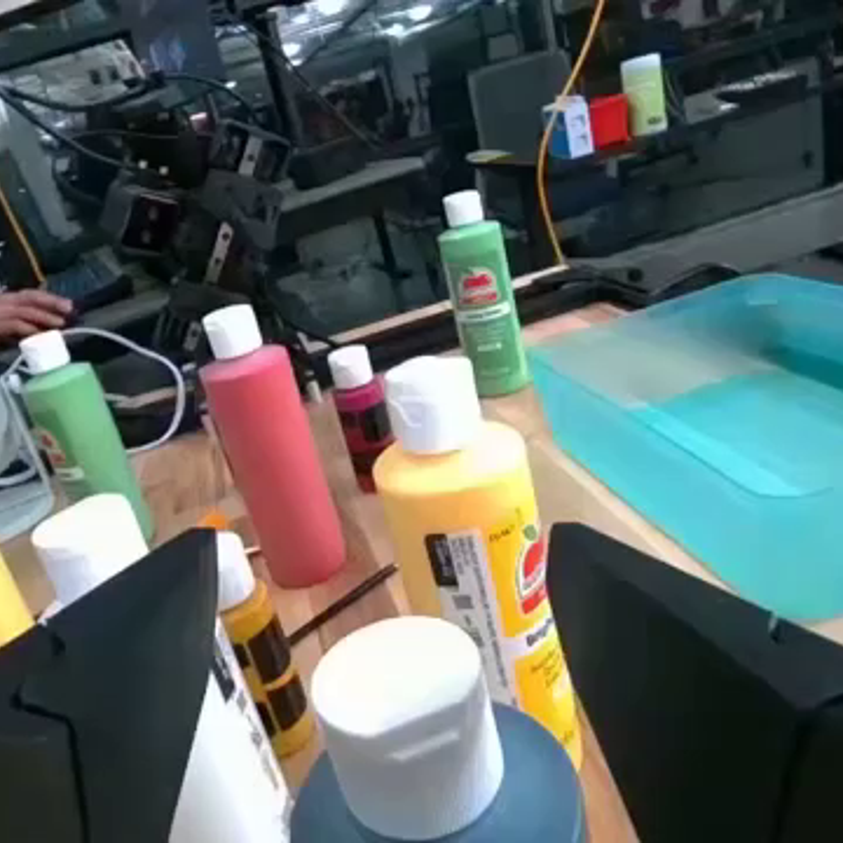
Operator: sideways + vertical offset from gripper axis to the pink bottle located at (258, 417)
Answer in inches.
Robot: left 1.8 / down 3.3
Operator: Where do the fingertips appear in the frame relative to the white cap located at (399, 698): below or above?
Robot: above
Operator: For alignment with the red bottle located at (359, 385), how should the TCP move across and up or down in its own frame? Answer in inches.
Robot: right 0.4 / down 3.9
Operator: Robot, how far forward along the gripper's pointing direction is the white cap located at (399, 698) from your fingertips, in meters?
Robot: 0.005
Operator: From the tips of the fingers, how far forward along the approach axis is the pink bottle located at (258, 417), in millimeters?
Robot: 281
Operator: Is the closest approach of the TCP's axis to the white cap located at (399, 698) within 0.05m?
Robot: yes
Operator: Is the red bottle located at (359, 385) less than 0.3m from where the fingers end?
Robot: no
